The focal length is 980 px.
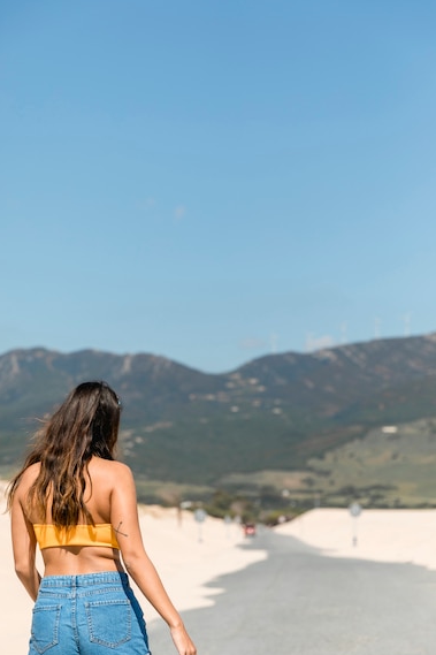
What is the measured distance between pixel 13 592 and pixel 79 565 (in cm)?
1503

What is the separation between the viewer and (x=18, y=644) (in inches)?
543

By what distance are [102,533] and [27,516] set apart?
0.40 meters

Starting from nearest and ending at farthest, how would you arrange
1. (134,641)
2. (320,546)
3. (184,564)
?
(134,641)
(184,564)
(320,546)

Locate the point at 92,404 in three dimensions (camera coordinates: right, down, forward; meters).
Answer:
(-0.60, 0.37, 4.67)

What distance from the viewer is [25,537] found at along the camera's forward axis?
182 inches

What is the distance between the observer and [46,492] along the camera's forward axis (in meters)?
4.52

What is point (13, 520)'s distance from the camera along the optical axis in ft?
15.2

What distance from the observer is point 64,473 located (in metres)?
4.50

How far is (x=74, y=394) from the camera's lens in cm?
471

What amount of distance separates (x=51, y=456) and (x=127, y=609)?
79 cm

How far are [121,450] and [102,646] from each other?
1.12 metres

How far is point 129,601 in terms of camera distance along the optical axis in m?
4.39

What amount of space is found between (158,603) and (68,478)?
69cm

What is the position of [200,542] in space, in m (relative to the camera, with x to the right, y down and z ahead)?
(-1.04, 12.96, 59.08)

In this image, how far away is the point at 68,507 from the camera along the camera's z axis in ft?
14.5

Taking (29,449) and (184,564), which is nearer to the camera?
(29,449)

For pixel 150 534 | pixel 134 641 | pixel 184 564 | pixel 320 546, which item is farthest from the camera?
pixel 320 546

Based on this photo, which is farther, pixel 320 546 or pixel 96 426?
pixel 320 546

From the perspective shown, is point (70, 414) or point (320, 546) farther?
point (320, 546)

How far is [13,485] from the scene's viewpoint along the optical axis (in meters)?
4.71

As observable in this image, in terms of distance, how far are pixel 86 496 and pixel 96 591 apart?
0.42m

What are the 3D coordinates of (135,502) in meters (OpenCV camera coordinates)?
(-0.38, 0.80, 4.48)
